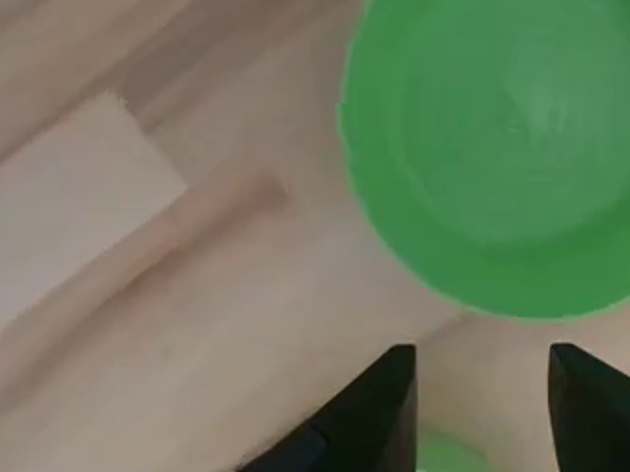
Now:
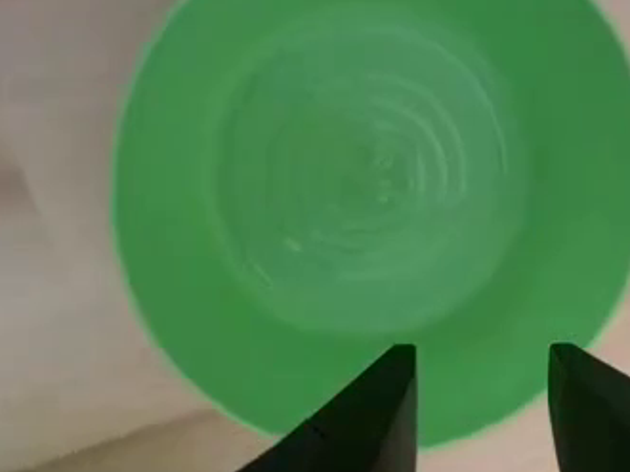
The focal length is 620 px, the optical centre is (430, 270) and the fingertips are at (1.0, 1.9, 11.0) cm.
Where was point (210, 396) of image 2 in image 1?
[461, 300]
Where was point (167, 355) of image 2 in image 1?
[413, 272]
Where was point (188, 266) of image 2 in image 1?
[404, 215]
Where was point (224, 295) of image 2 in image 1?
[432, 231]
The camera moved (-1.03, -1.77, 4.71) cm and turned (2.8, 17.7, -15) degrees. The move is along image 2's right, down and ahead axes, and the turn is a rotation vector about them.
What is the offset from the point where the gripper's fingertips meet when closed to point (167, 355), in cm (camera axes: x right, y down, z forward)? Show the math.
In image 1: (413, 272)
Lens distortion: small
Without the rotation = (413, 272) rotated by (-2.8, -17.7, 15) degrees = (211, 272)
Parallax in y = 272 - 355 = -83 px
Pixels from centre = 272 - 270 = 2 px
Depth = (focal length × move down - pixels from centre × move ahead) / parallax = (620 × (-1.77) - 2 × 4.71) / (-83) = (-1097.4 - 9.42) / (-83) = -1106.82 / (-83) = 13.3 cm
Right of the camera = (x - centre x) × depth / focal length = (167 - 430) × 13.3 / 620 = -5.6 cm
Down from the camera = (y - centre y) × depth / focal length = (355 - 270) × 13.3 / 620 = 1.8 cm
Offset = (right, down, depth) - fingertips = (-5.6, 1.8, 13.3) - (1.0, 1.9, 11.0) = (-6.6, -0.1, 2.3) cm
If I closed now, would that point be between the fingertips? no
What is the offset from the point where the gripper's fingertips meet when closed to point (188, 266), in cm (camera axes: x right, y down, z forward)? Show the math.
In image 1: (404, 215)
Lens distortion: small
Without the rotation = (404, 215) rotated by (-2.8, -17.7, 15) degrees = (218, 212)
Parallax in y = 212 - 266 = -54 px
Pixels from centre = 212 - 270 = -58 px
Depth = (focal length × move down - pixels from centre × move ahead) / parallax = (620 × (-1.77) - (-58) × 4.71) / (-54) = (-1097.4 - (-273.18)) / (-54) = -824.22 / (-54) = 15.3 cm
Right of the camera = (x - centre x) × depth / focal length = (188 - 430) × 15.3 / 620 = -6.0 cm
Down from the camera = (y - centre y) × depth / focal length = (266 - 270) × 15.3 / 620 = -0.1 cm
Offset = (right, down, depth) - fingertips = (-6.0, -0.1, 15.3) - (1.0, 1.9, 11.0) = (-7.0, -2.0, 4.3) cm
If I closed now, would that point be between the fingertips? no
